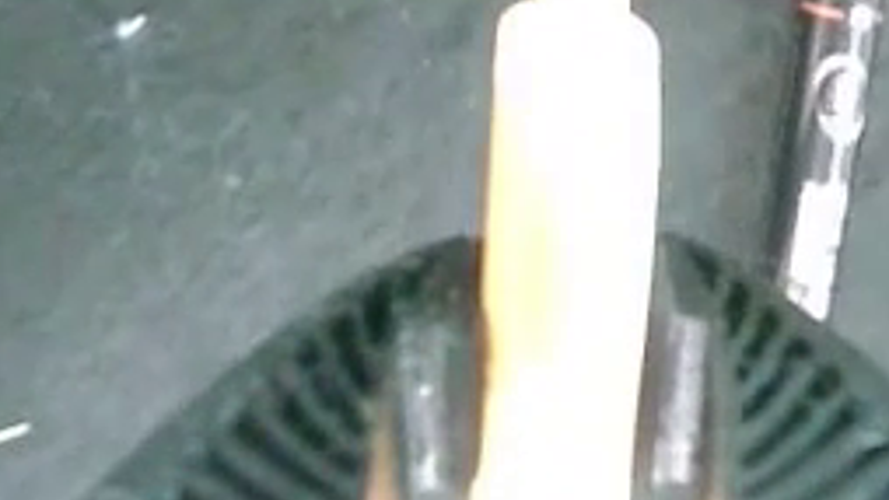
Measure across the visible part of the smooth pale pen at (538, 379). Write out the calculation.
True size ≈ 1.3 cm
Edge pixels: (482, 376), (639, 385)
Apparent size = √((639 - 482)² + (385 - 376)²) = 157 px
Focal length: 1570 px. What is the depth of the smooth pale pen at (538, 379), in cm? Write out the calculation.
Distance from the camera = focal length × true size / apparent size = 1570 × 1.3 / 157 = 13.0 cm
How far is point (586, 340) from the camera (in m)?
0.126
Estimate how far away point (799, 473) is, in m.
0.103
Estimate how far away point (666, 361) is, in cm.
12.4
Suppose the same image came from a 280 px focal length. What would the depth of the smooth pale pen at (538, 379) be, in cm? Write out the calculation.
Distance from the camera = focal length × true size / apparent size = 280 × 1.3 / 157 = 2.3 cm
